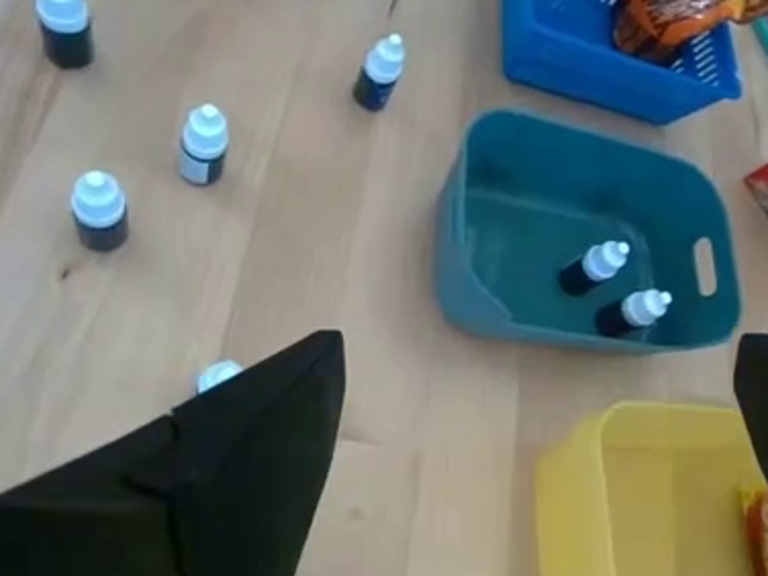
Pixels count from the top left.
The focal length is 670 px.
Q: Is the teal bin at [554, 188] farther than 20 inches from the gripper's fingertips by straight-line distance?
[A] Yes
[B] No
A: B
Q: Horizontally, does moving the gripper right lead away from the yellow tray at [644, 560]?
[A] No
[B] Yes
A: A
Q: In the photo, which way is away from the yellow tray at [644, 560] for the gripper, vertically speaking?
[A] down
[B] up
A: B
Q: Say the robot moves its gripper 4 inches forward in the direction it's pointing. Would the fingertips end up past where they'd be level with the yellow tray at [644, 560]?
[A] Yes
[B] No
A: B
